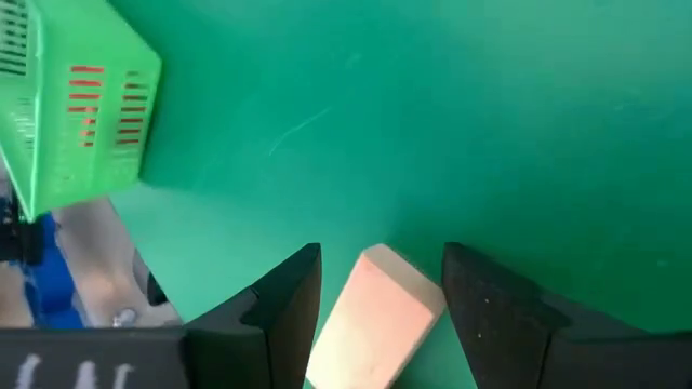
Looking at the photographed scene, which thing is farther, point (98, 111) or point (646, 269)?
point (98, 111)

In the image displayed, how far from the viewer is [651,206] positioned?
8.2cm

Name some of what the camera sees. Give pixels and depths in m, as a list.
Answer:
- cream-tan bar (378, 318): 0.116 m

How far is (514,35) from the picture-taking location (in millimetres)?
94

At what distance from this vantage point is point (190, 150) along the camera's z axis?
0.203 meters

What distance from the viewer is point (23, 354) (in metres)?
0.035

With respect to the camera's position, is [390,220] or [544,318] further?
[390,220]

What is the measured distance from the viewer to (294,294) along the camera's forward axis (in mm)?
72

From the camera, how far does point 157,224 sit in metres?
0.241

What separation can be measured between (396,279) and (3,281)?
4.019 metres

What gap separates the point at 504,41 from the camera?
9.6cm

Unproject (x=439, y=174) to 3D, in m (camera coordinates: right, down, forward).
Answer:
(0.030, -0.007, 0.114)

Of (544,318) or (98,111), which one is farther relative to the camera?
(98,111)

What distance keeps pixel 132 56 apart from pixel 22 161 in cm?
10.0

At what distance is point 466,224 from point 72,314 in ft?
10.001

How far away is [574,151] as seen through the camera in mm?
90

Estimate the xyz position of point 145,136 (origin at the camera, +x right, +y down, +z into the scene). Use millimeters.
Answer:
(-123, -37, 212)

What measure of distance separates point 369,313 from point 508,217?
0.054 m
